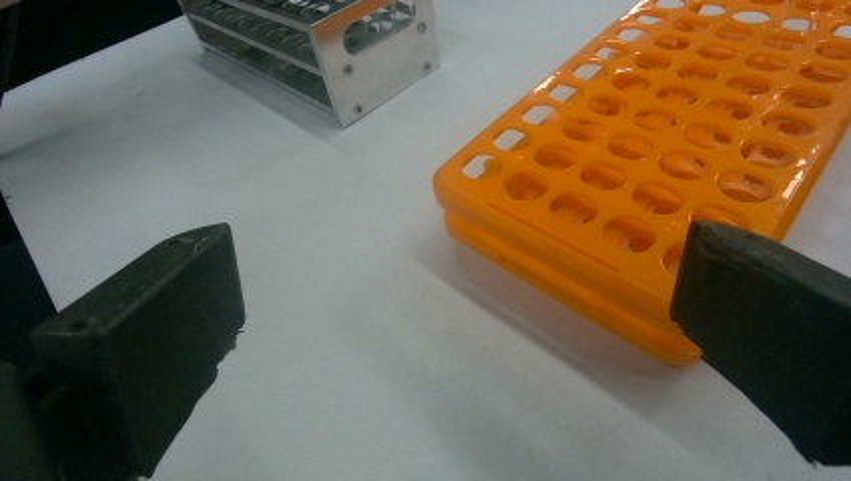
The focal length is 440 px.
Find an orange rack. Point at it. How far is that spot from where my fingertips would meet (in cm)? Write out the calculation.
Where the fingertips would meet: at (459, 265), depth ~ 11.2 cm
Orange rack: at (651, 151), depth ~ 18.2 cm
Forward = object depth - fingertip depth = 18.2 - 11.2 = 7.0 cm
Right of the fingertips ~ 8.6 cm
Down from the fingertips ~ -4.4 cm
Distance = sqrt(forward**2 + right**2 + down**2) = sqrt(7.0**2 + 8.6**2 + (-4.4)**2) = 11.9 cm
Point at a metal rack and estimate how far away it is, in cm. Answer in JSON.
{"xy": [322, 39], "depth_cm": 26.8}
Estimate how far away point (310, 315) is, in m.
0.213
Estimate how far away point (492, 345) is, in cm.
18.8
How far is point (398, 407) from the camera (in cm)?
17.6
